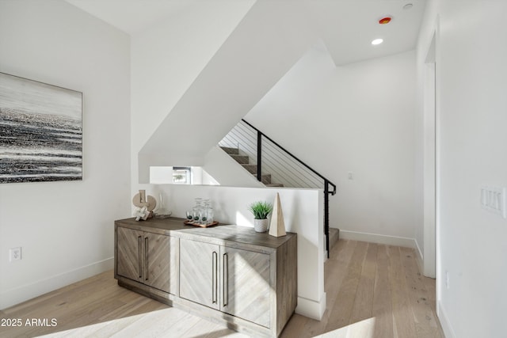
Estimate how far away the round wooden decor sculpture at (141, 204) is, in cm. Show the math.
Edge pixels: (132, 200), (156, 200)
True span ≈ 26.5 cm
Span in the image = 156 − 132 = 24 px
Focal length ≈ 250 px
Distance = focal length × true span / span in the image = 250 × 26.5 / 24 = 276.0 cm
